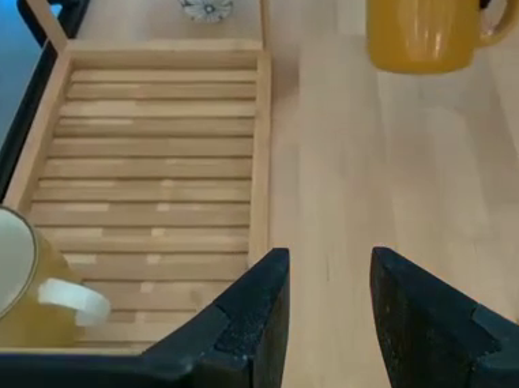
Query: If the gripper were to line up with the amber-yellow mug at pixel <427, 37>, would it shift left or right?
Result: right
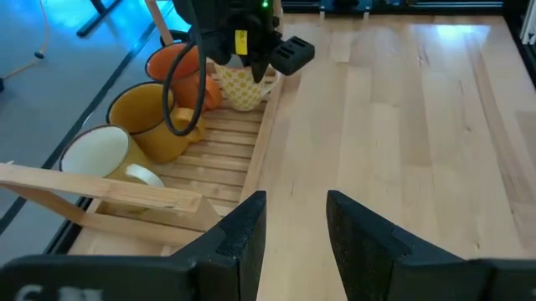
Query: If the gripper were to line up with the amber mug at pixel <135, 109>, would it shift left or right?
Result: left
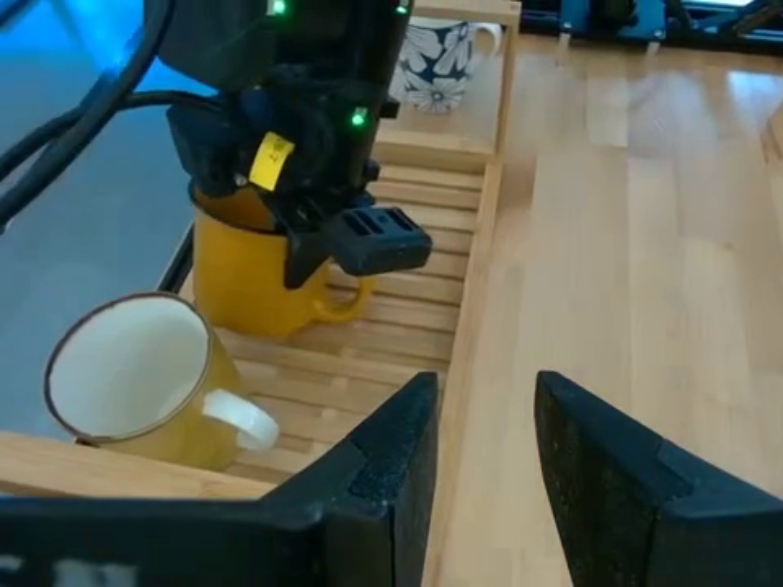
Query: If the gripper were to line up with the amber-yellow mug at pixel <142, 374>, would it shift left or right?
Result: left
